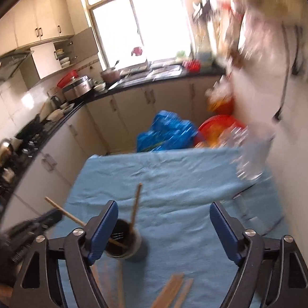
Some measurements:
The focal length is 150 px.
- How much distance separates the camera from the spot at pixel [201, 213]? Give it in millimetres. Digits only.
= 326
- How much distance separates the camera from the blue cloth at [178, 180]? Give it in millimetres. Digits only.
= 418
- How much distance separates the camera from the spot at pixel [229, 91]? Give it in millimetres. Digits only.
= 884
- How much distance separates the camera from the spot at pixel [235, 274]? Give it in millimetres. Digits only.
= 190
